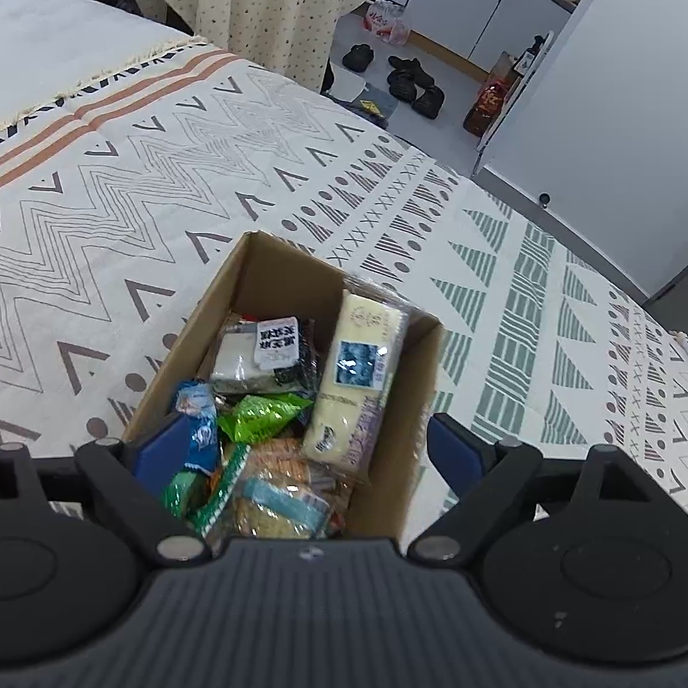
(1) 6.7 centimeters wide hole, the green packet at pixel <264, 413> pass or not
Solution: Yep
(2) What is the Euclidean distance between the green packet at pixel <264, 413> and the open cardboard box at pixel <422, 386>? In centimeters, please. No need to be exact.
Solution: About 10 centimeters.
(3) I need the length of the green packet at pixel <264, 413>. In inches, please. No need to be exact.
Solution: Roughly 2 inches at its longest.
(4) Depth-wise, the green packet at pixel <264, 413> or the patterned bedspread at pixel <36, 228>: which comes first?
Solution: Going with the green packet.
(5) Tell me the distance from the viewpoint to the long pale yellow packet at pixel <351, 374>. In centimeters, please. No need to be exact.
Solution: Roughly 28 centimeters.
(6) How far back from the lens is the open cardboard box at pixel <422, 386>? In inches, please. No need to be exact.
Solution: Close to 11 inches.
